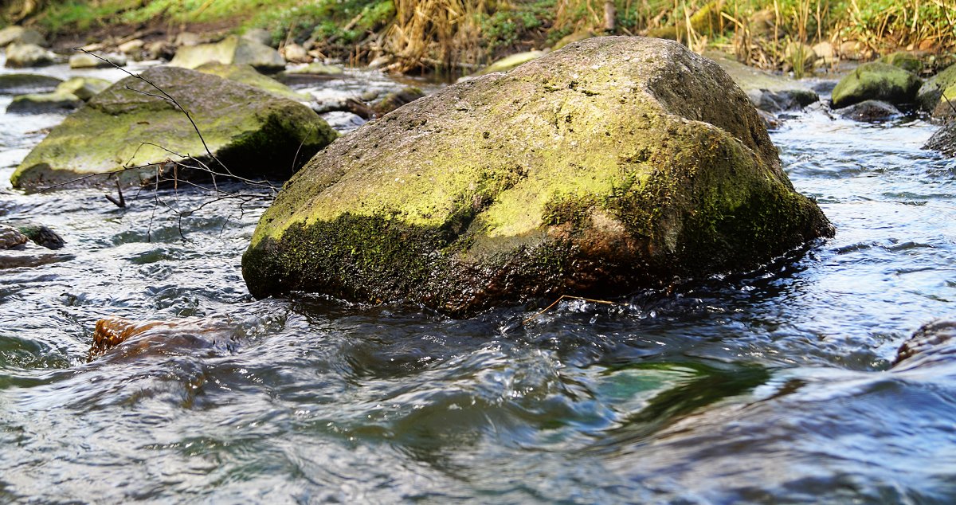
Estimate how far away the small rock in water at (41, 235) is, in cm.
472.7
